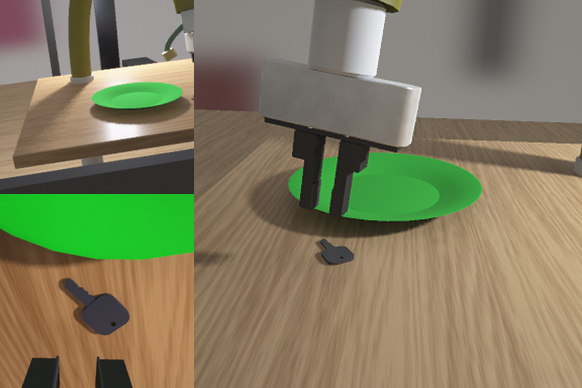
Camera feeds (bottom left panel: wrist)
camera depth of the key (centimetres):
12
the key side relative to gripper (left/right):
right
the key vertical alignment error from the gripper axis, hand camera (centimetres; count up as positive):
1
